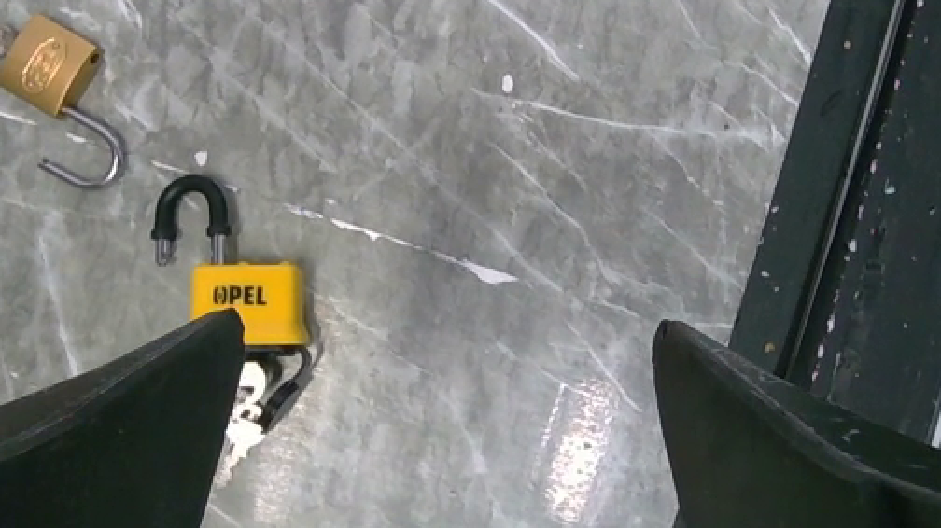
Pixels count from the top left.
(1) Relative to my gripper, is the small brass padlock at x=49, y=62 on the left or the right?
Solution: Left.
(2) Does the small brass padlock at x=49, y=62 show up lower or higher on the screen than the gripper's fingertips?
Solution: Higher.
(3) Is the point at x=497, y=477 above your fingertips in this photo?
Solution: No.
